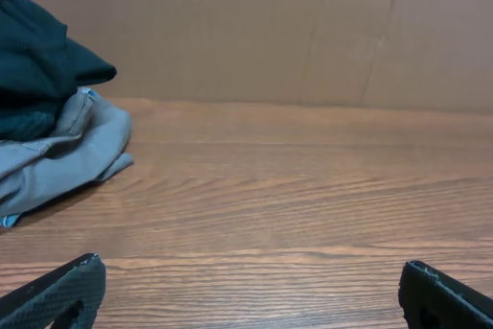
Q: Exercise: find the lateral displacement from the fingertips to the fabric located at (8,175). Answer in centimetres. Round it. Format: JSON Use signs: + is left.
A: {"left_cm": 22}
Q: The fabric located at (8,175) — how far ahead of the fingertips along the approach axis, in centimetres? Round it. Format: JSON
A: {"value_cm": 17}
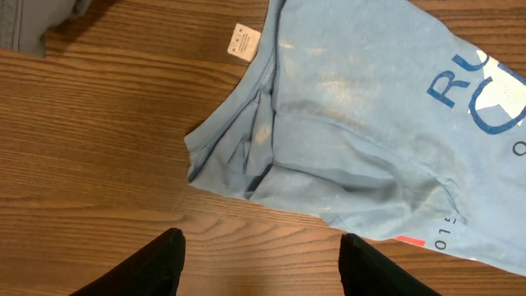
Q: Exercise: find the lateral displacement from the fingertips to the small white tag located at (243,42). Answer in centimetres. Round it. Format: JSON Count left as positive.
A: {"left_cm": 2}
Q: The fabric located at (362,135) — how far ahead of the fingertips along the approach axis, in centimetres? Round it. Format: JSON
A: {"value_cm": 17}
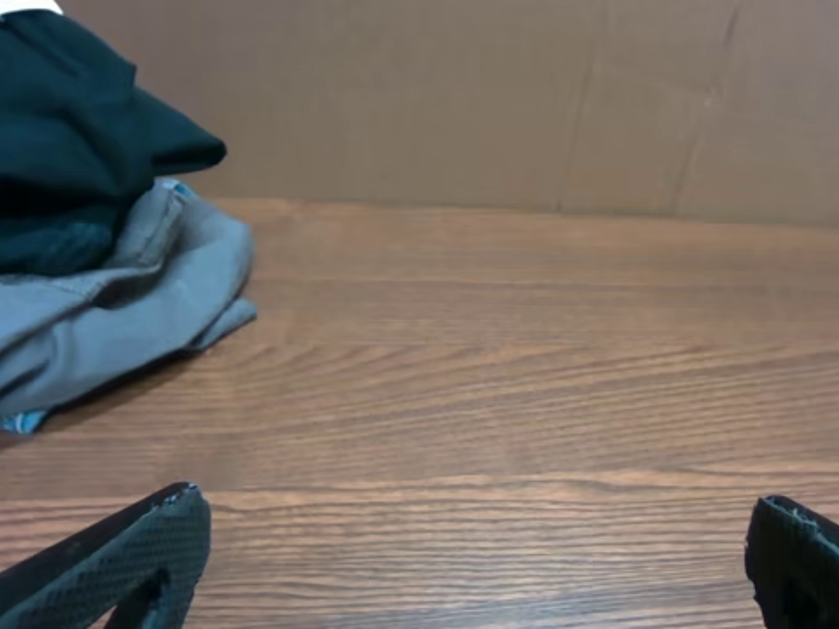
Q: Exercise: find the lateral displacement from the fingertips to the fabric located at (32,339). Answer in centimetres. Round it. Format: JSON Use signs: + is left.
A: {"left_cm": 22}
Q: The fabric located at (32,339) — how far ahead of the fingertips along the approach axis, in centimetres? Round it. Format: JSON
A: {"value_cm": 17}
